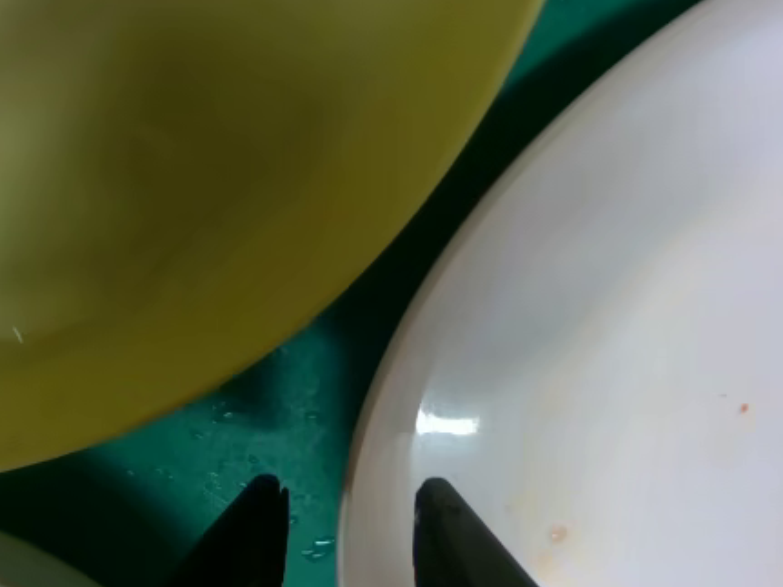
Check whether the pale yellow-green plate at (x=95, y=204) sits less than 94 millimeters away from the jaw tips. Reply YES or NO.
YES

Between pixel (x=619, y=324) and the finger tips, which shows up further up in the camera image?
pixel (x=619, y=324)

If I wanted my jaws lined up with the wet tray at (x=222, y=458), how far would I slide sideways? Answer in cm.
left 2.3 centimeters

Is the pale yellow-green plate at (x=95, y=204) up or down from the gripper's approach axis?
up

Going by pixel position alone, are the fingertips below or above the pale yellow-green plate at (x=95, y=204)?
below

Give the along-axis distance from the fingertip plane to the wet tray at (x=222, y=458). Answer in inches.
approx. 0.6 inches

